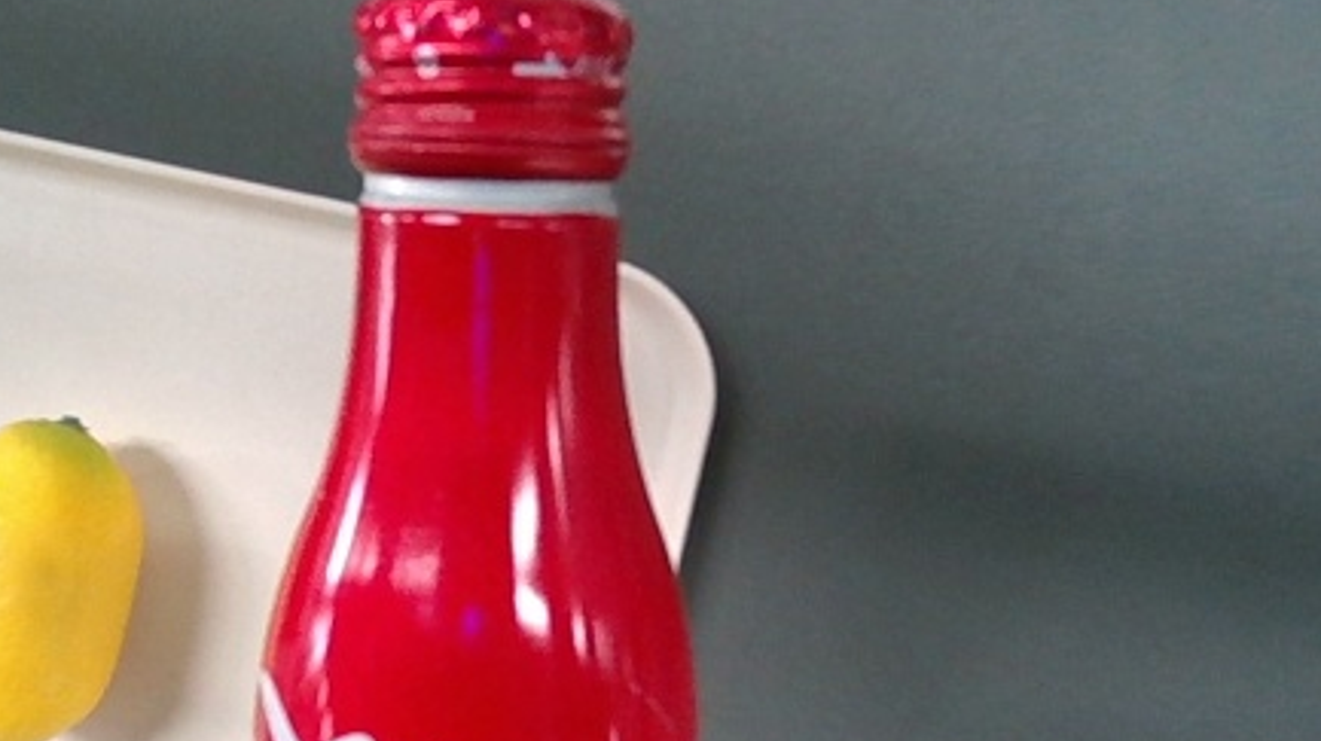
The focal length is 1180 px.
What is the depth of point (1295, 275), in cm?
30.9
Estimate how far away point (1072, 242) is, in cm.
31.2
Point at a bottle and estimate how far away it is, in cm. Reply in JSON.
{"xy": [477, 699], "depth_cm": 11.4}
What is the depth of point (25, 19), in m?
0.33
